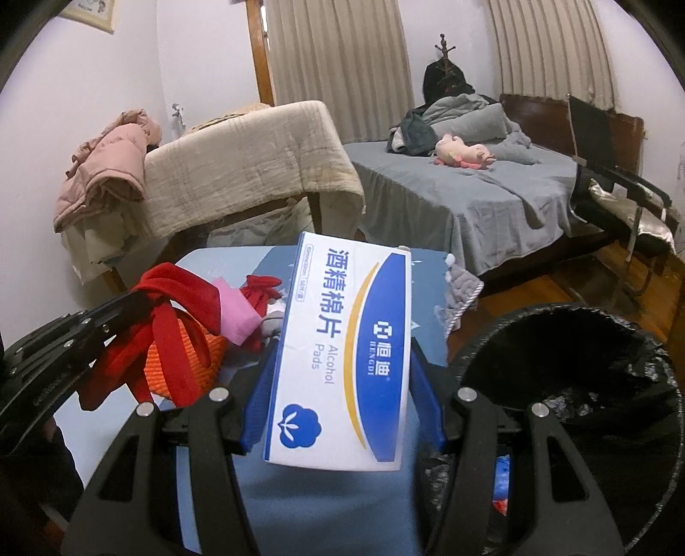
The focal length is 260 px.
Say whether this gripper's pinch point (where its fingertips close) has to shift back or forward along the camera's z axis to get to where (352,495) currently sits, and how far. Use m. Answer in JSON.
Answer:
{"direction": "forward", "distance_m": 0.027}

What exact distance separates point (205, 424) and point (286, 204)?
2.353 m

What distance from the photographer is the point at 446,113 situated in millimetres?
1378

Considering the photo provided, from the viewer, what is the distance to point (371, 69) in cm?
205.2

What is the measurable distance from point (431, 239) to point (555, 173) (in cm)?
98.2

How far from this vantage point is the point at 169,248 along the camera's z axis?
1731 mm

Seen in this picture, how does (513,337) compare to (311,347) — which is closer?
(311,347)

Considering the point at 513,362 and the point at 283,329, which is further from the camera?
the point at 513,362

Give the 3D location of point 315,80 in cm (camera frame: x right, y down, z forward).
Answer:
(-27.6, -195.4, 200.3)

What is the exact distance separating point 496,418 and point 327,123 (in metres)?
0.742

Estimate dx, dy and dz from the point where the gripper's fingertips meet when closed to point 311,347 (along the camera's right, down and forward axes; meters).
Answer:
(-0.013, -0.011, -0.031)

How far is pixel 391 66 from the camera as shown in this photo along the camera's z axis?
2.061 meters

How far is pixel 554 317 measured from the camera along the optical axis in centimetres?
24.6

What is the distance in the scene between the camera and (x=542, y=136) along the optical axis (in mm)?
1740

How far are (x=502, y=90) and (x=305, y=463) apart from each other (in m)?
3.382

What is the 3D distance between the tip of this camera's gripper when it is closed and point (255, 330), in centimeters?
17.1

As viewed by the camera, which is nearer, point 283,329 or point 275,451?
point 275,451

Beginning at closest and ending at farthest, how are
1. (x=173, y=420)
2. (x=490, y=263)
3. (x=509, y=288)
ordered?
1. (x=173, y=420)
2. (x=490, y=263)
3. (x=509, y=288)

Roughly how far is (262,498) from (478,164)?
1279mm

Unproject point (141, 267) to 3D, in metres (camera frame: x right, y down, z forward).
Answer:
(-1.306, -0.083, 1.326)

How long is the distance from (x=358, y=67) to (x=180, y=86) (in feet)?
5.944

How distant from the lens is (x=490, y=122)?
1.161m

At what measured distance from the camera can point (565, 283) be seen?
0.949 m

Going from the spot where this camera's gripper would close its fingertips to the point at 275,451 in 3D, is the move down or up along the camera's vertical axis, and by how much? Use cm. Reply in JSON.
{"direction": "down", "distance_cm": 2.4}

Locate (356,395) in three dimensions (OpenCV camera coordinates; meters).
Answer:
(0.005, 0.043, 0.091)

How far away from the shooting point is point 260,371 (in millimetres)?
89

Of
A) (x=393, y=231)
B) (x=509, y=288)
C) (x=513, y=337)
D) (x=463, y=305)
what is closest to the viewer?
(x=513, y=337)
